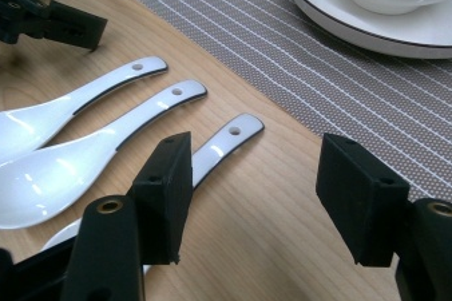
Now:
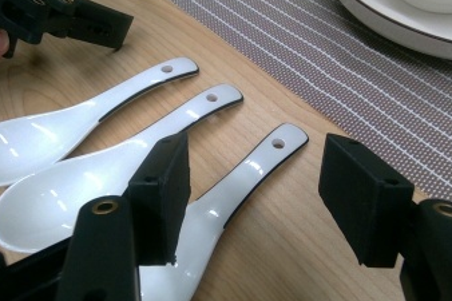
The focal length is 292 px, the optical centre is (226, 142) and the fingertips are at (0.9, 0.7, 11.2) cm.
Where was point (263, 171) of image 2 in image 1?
[221, 155]
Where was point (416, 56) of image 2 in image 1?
[365, 53]
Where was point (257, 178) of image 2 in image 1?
[215, 161]
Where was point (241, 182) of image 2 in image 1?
[199, 164]
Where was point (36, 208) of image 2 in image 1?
[12, 191]
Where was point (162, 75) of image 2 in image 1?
[133, 72]
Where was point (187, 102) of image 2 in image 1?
[155, 96]
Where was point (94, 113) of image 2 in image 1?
[69, 107]
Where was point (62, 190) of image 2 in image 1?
[37, 175]
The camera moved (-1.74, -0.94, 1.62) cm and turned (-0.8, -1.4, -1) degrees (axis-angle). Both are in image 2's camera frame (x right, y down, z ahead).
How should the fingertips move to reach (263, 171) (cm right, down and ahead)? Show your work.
Same point in image 1: (221, 155)
Lens distortion: small
With the camera's turn undone = (221, 155) rotated by (0.8, 1.4, 1) degrees = (228, 151)
Shift in x = 228 − 263 = -35 px
Pixels from centre = 228 − 226 = 2 px
Depth = (focal length × move right − pixels from centre × move ahead) ÷ shift = (292 × (-1.74) − 2 × 1.62) ÷ (-35) = (-508.08 − 3.24) ÷ (-35) = -511.32 ÷ (-35) = 14.6 cm
Right of the camera = (x − centre x) × depth ÷ focal length = (263 − 226) × 14.6 ÷ 292 = 1.8 cm
Down from the camera = (y − centre y) × depth ÷ focal length = (171 − 142) × 14.6 ÷ 292 = 1.4 cm
Offset = (right, down, depth) − fingertips = (1.8, 1.4, 14.6) − (0.9, 0.7, 11.2) = (0.9, 0.7, 3.4) cm
Would closing now pinch that exact spot? no
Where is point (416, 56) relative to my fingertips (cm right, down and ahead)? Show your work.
Same point in image 1: (365, 53)
Lens distortion: small
With the camera's turn undone = (365, 53) rotated by (0.8, 1.4, 1) degrees = (376, 50)
Shift in x = 376 − 416 = -40 px
Pixels from centre = 376 − 226 = 150 px
Depth = (focal length × move right − pixels from centre × move ahead) ÷ shift = (292 × (-1.74) − 150 × 1.62) ÷ (-40) = (-508.08 − 243) ÷ (-40) = -751.08 ÷ (-40) = 18.8 cm
Right of the camera ≈ 12.4 cm
Down from the camera ≈ -5.6 cm
Offset = (right, down, depth) − fingertips = (12.4, -5.6, 18.8) − (0.9, 0.7, 11.2) = (11.5, -6.3, 7.6) cm
Would closing now pinch that exact spot? no
